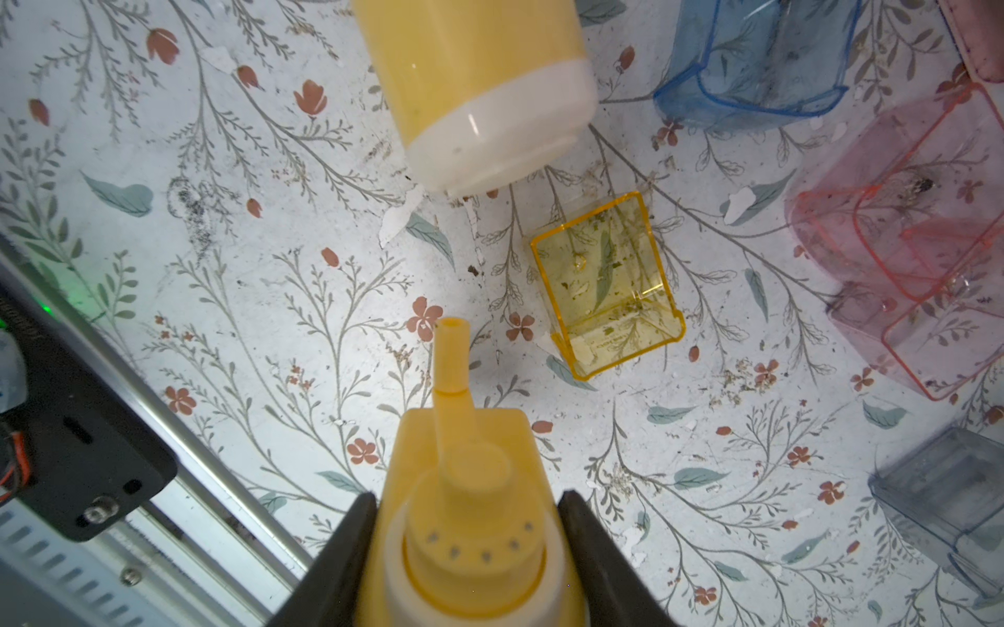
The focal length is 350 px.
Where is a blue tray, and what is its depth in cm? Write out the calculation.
Location: (761, 60)
Edges: (668, 66), (847, 66)
Size in the image = 847 - 668 = 179 px
Actual size ≈ 7.6 cm
Distance from the camera = focal length · actual size / size in the image = 350 · 7.6 / 179 = 14.9 cm
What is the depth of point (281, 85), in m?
0.141
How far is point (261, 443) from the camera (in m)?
0.183
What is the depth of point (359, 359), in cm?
17.3
